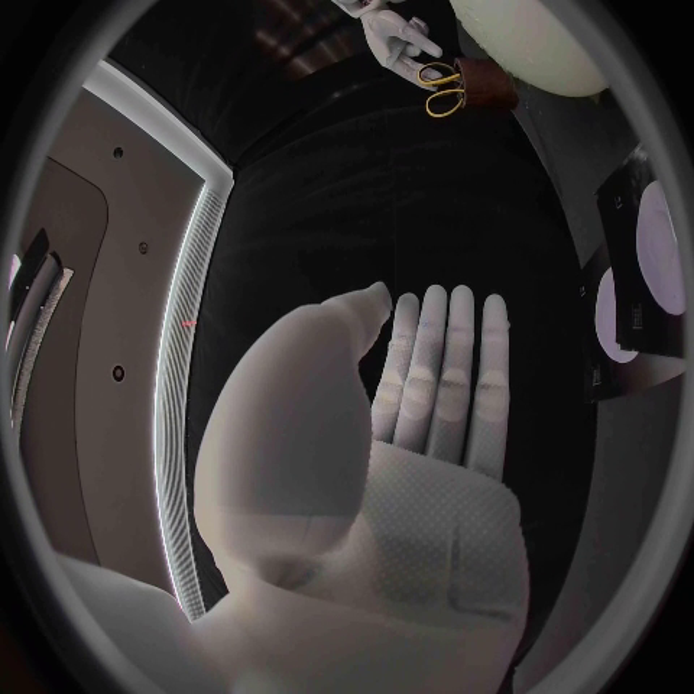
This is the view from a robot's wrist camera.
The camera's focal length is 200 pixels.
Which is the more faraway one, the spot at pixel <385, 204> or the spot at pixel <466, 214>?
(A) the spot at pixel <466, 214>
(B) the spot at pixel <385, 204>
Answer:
B
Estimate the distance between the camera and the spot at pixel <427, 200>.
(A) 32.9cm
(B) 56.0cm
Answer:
B
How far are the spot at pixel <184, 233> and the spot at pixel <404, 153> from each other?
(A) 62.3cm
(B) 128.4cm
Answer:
B
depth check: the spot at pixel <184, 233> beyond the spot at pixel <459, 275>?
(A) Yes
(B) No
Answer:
A
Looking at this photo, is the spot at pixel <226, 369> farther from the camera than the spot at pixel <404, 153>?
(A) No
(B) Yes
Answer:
B
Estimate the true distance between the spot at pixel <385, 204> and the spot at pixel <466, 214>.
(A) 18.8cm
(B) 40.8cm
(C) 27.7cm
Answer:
C
